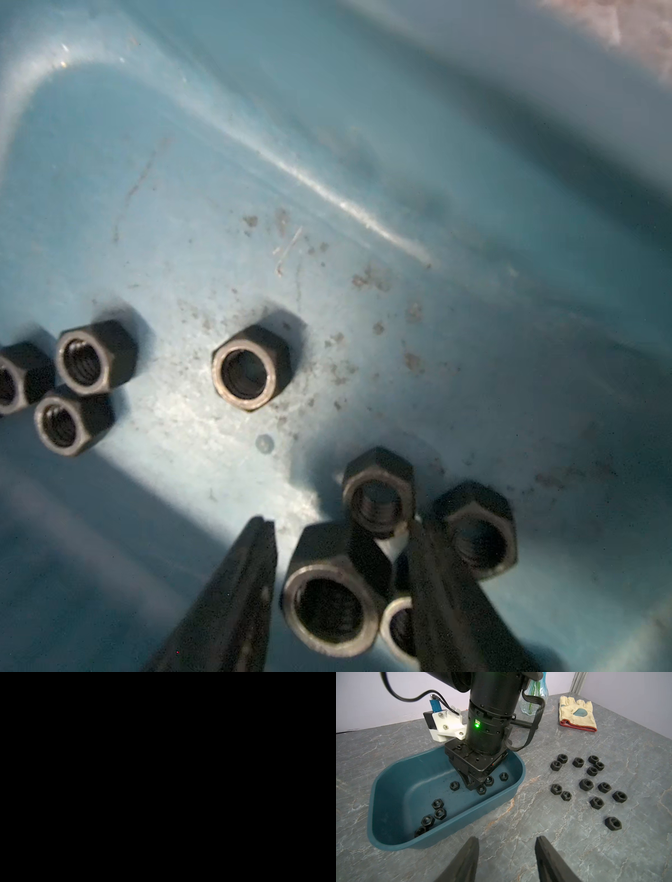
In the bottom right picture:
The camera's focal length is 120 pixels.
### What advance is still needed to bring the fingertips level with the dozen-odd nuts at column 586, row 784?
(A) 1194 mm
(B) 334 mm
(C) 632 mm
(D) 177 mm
(D)

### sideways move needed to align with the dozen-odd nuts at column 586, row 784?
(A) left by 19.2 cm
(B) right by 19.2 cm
(B)

